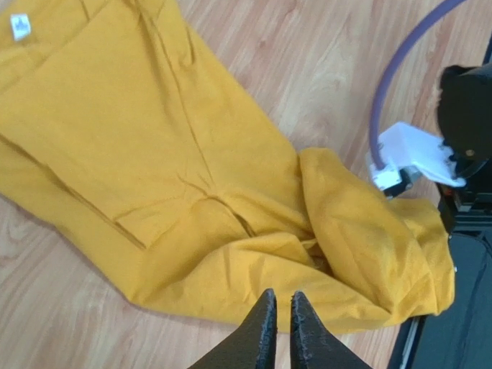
Determine if the neck tag near <18, 27> is positioned left of the end effector. (yes/no) -> Yes.
Ignoring left-right and up-down, how far ahead of the fingers along the approach axis is the neck tag near <18, 27>? -> Still 31.3 cm.
